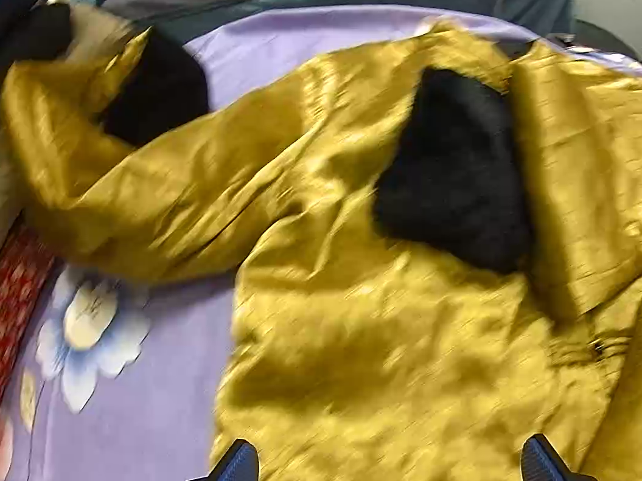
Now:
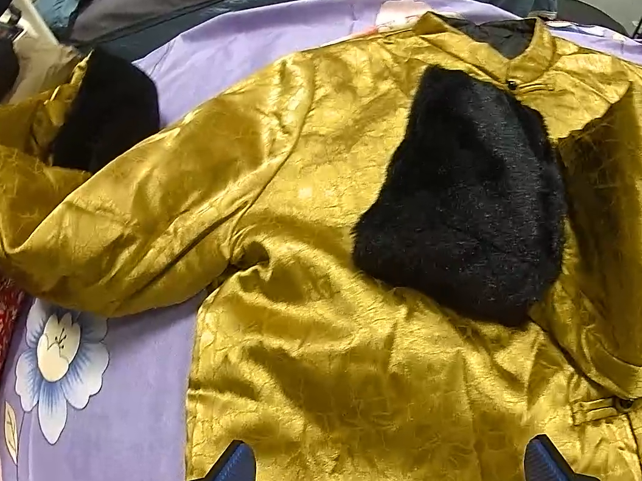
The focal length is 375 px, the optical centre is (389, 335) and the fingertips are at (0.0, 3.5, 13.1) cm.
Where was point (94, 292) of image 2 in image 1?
[142, 255]
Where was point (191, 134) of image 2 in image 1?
[243, 114]
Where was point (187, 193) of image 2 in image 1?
[239, 164]
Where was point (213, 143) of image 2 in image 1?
[265, 124]
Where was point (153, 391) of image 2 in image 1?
[196, 360]
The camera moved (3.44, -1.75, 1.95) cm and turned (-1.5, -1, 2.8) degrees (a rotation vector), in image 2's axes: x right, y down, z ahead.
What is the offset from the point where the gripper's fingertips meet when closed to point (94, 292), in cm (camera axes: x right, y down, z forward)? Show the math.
Match in image 1: (142, 255)
Lens distortion: too large to triangulate
Depth by eye ~ 17.0 cm
Right of the camera ~ -17.5 cm
Down from the camera ~ -2.6 cm
Offset = (right, down, depth) - fingertips = (-17.5, -2.6, 17.0) - (0.0, 3.5, 13.1) = (-17.5, -6.1, 3.9) cm
Would closing now pinch that exact spot? no
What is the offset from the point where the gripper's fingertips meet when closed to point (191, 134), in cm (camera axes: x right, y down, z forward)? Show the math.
Match in image 1: (243, 114)
Lens distortion: too large to triangulate
Depth by eye ~ 19.3 cm
Right of the camera ~ -12.9 cm
Down from the camera ~ -13.1 cm
Offset = (right, down, depth) - fingertips = (-12.9, -13.1, 19.3) - (0.0, 3.5, 13.1) = (-12.9, -16.6, 6.2) cm
Would closing now pinch that exact spot? no
